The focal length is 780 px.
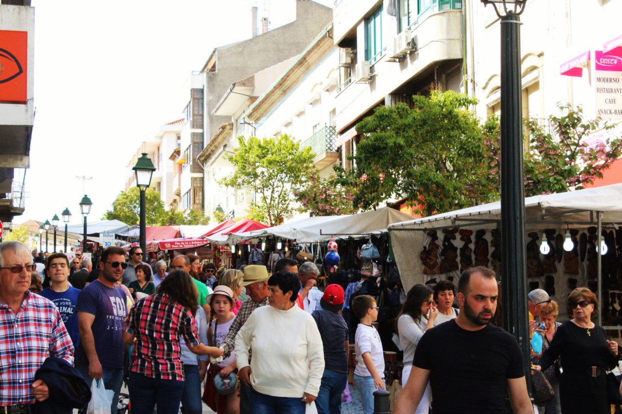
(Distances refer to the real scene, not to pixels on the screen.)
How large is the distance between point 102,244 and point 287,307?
1112 inches

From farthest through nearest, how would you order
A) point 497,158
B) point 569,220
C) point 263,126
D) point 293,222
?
point 263,126 > point 293,222 > point 497,158 > point 569,220

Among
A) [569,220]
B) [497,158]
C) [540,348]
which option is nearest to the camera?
[540,348]

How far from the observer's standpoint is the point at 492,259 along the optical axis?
1192 cm

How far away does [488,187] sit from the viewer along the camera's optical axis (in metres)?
14.8

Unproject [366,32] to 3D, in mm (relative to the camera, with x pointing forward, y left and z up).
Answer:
(24750, -1770, 5568)

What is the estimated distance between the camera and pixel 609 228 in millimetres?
10969

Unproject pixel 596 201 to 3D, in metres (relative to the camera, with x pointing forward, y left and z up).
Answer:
(8.35, -3.07, 0.06)

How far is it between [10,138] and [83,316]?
8.33 meters

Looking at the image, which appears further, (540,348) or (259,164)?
(259,164)

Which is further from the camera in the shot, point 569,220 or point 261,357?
point 569,220

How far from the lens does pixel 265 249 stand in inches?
845

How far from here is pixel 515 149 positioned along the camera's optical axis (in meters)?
5.63

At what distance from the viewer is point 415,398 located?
164 inches

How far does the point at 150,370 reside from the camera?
241 inches

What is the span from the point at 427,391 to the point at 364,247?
7.13m

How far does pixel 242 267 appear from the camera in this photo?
10.3 meters

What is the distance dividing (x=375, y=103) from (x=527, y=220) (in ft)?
45.8

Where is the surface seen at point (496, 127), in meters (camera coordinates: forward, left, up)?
(15.48, -3.69, 1.59)

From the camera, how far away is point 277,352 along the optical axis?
5758mm

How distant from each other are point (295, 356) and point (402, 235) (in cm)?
686

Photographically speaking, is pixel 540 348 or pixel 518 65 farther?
pixel 540 348

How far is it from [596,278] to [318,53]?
22426 millimetres
